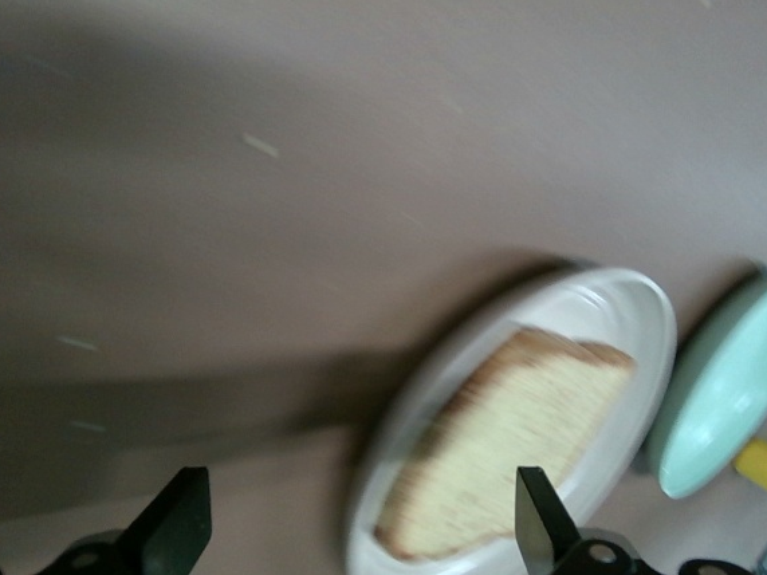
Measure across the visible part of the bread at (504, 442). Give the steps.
Physical size ≈ 11.6 cm
Opposite edges: (406, 559), (589, 342)
Size in the image = √((589 − 406)² + (559 − 342)²) = 284 px
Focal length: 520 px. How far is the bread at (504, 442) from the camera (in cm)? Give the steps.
Distance from the camera = focal length × physical size / size in the image = 520 × 11.6 / 284 = 21.2 cm
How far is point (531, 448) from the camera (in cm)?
22.1
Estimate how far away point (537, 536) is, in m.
0.125
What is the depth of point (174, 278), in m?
0.140
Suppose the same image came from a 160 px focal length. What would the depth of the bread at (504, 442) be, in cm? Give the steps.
Distance from the camera = focal length × physical size / size in the image = 160 × 11.6 / 284 = 6.5 cm
